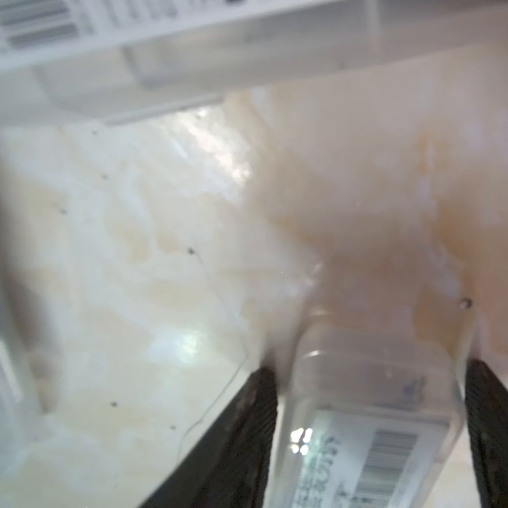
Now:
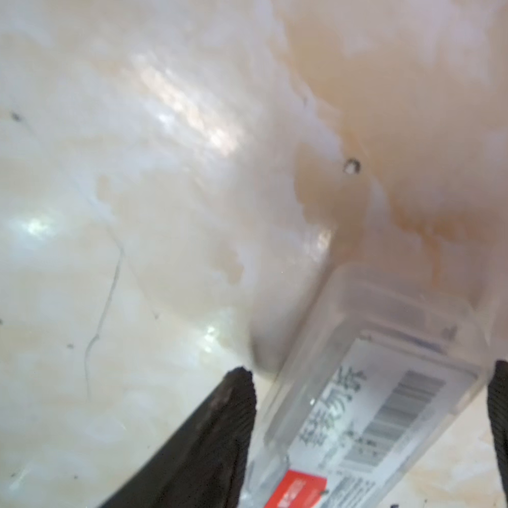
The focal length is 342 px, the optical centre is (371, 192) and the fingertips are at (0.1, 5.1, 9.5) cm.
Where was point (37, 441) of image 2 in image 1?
[113, 506]
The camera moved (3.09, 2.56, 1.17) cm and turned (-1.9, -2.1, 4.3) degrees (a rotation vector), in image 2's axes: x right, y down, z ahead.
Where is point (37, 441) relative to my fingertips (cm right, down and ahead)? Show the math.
Same point in image 1: (113, 506)
Lens distortion: small
Without the rotation = (113, 506) rotated by (1.9, 2.1, -4.3) degrees = (162, 495)
Parallax in x = 162 - 37 = 125 px
Pixels from centre = 162 - 371 = -209 px
Depth = (focal length * move right - pixels from centre * move ahead) / parallax = (342 * 3.09 - (-209) * 1.17) / 125 = (1056.78 - (-244.53)) / 125 = 1301.31 / 125 = 10.4 cm
Right of the camera ~ -10.2 cm
Down from the camera ~ 7.1 cm
From the fingertips = (right, down, depth) - fingertips = (-10.2, 7.1, 10.4) - (0.1, 5.1, 9.5) = (-10.3, 2.0, 0.9) cm
Between the fingers? no
